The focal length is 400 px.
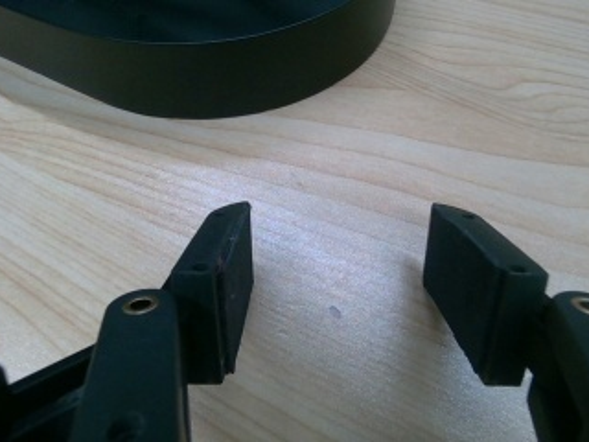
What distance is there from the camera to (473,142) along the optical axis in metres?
0.13

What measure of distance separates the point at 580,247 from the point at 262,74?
0.354 feet

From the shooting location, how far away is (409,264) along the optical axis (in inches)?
4.38

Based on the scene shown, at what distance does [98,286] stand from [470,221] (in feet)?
0.32

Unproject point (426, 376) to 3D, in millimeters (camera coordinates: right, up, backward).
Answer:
(32, -38, -97)

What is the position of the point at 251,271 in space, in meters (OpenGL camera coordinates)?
(-0.012, -0.014, -0.108)

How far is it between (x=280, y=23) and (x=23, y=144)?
4.13 inches

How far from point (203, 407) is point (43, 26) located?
118 millimetres

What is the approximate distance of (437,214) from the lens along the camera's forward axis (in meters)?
0.09

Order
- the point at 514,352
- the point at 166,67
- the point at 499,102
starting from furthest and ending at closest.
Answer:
the point at 499,102 > the point at 166,67 > the point at 514,352

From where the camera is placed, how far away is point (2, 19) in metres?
0.13

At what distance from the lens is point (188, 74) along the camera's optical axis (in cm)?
12.1

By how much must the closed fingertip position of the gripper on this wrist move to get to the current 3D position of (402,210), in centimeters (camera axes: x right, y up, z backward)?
(2.0, 1.0, -0.8)

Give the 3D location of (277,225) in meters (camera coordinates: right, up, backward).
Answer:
(-0.005, -0.001, -0.118)

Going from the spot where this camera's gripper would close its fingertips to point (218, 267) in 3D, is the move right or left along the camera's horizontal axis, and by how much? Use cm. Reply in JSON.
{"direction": "left", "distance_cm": 2.6}

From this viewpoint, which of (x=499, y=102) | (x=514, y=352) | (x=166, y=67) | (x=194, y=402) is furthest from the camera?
(x=499, y=102)

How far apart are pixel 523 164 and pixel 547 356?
0.08m

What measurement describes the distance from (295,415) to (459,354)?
1.70 inches

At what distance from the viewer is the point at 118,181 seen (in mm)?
128

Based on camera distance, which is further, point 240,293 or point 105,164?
point 105,164

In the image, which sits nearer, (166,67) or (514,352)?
(514,352)

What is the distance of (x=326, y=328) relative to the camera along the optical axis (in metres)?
0.10

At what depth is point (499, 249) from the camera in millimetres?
72

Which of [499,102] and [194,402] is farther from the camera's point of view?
[499,102]

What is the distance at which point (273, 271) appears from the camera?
11.1cm

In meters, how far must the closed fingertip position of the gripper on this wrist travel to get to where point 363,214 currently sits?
0.01

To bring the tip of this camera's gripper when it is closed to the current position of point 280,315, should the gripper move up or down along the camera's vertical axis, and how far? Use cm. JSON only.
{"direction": "down", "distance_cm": 1.8}
